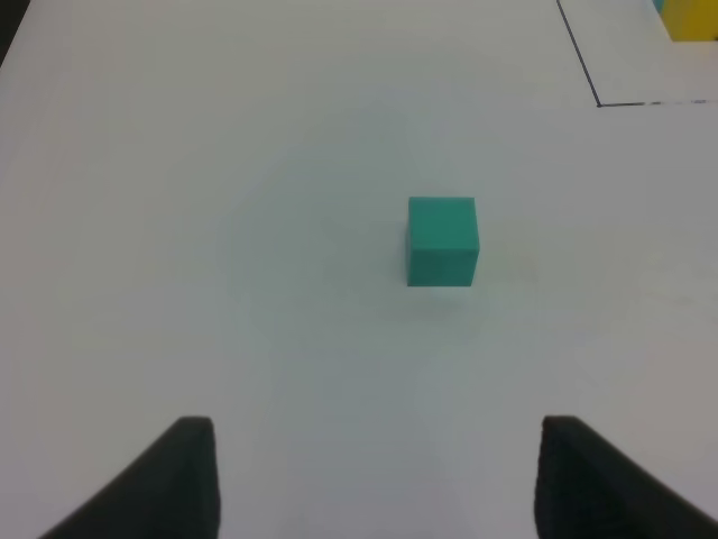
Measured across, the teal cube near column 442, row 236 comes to 1.6 inches.
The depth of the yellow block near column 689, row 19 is 21.9 inches.
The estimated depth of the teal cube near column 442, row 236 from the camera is 15.7 inches.
